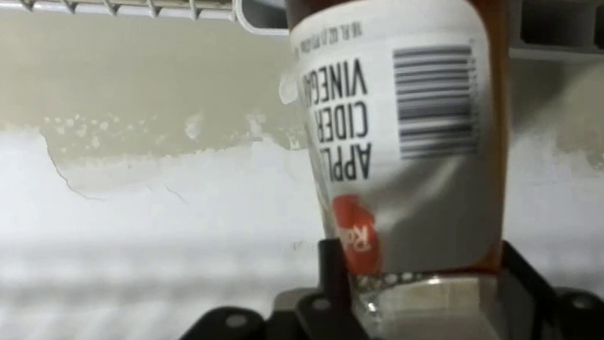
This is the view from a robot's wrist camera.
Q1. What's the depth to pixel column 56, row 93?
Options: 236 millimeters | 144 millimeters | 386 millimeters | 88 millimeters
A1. 386 millimeters

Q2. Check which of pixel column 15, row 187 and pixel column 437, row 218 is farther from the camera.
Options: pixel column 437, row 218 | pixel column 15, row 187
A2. pixel column 15, row 187

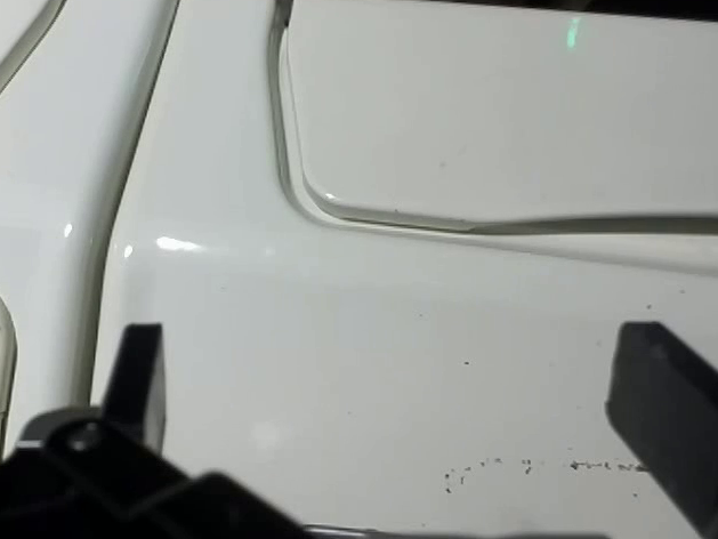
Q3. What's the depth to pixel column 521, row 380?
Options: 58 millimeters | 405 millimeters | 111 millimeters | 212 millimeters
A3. 405 millimeters

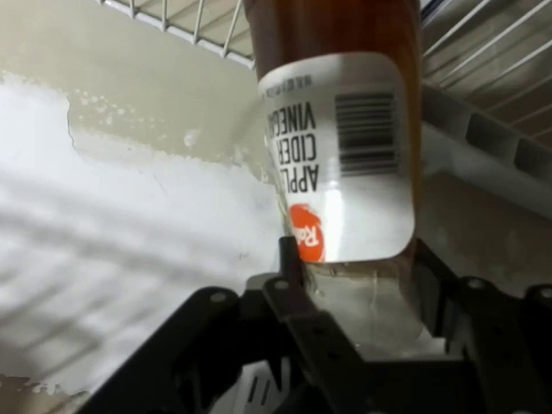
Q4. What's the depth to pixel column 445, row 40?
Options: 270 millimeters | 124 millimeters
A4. 270 millimeters

